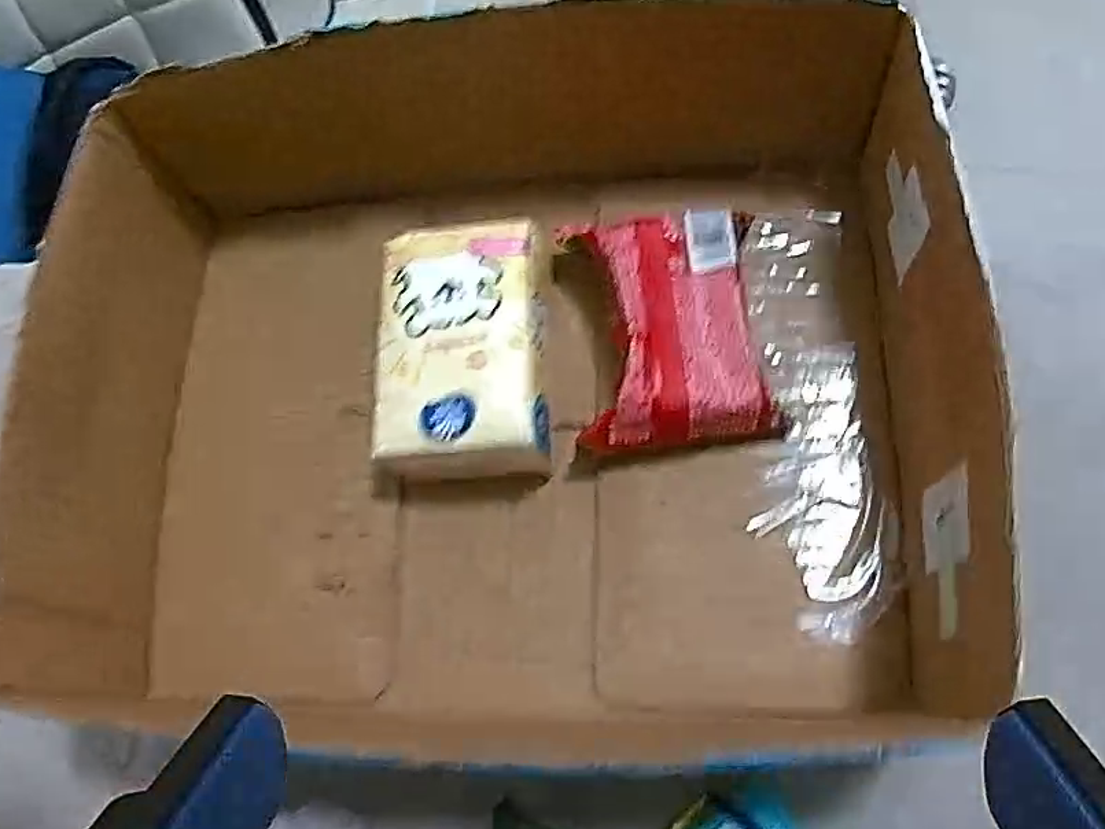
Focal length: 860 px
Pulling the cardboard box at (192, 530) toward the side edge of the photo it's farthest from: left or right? right
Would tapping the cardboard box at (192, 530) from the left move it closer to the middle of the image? yes
